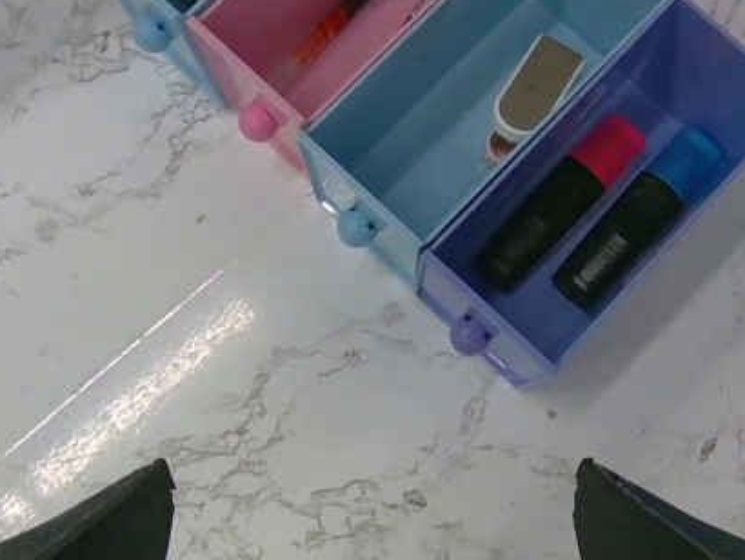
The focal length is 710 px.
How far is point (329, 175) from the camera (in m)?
0.320
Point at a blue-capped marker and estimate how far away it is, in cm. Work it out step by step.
Pixel: (676, 177)
Edge pixels: (569, 297), (711, 138)
Size in pixels = √((711 - 569)² + (297 - 138)²) = 213 px
Actual size ≈ 10.8 cm
Depth = focal length · actual size / size in pixels = 710 · 10.8 / 213 = 36.0 cm
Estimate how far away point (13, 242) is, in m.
0.385
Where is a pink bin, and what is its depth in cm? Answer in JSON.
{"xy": [257, 26], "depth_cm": 34.9}
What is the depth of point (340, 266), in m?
0.377
